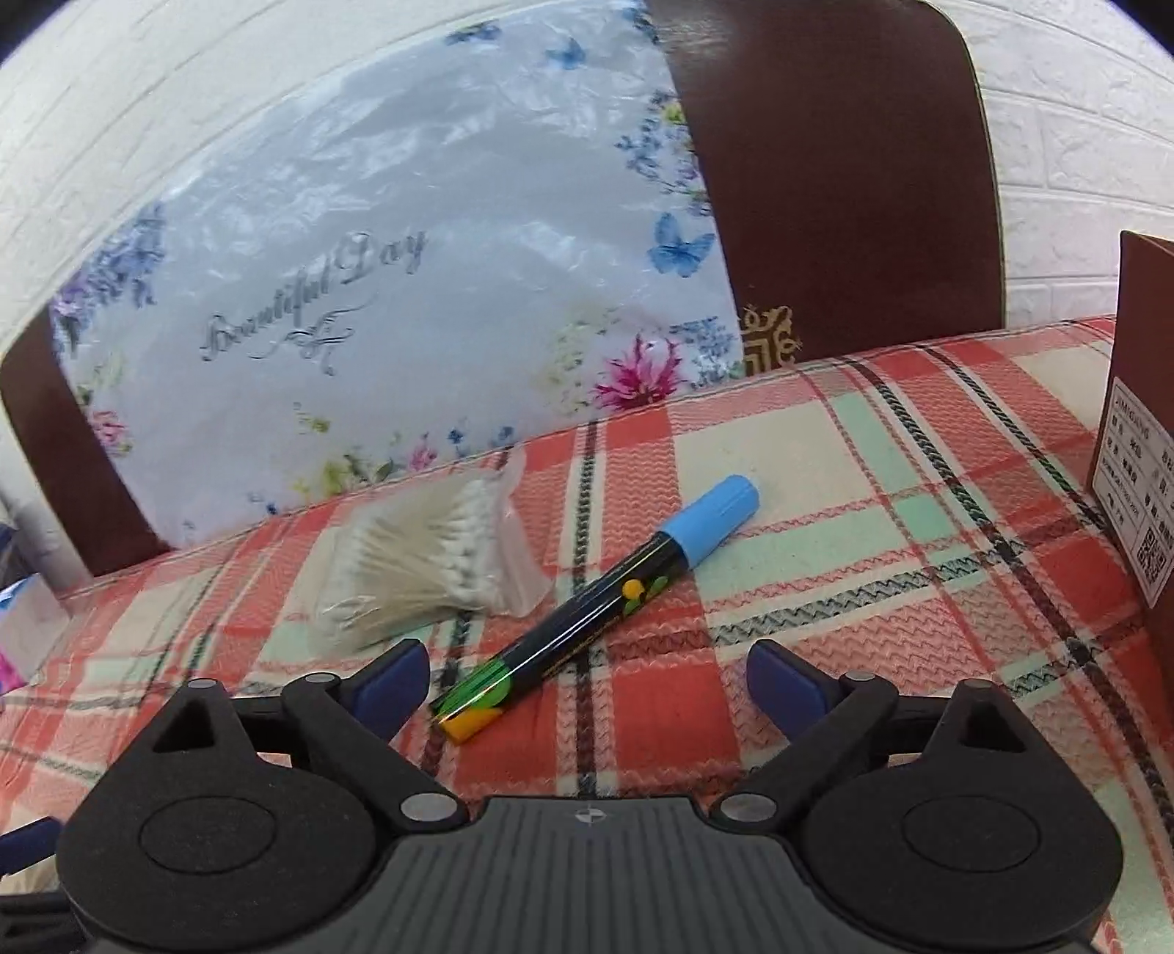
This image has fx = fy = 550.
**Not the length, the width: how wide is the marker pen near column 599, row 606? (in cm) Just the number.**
1.3

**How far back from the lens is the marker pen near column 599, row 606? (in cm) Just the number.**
15.7

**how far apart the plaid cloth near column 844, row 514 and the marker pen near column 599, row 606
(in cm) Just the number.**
9.1

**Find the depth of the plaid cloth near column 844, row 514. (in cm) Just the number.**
17.5

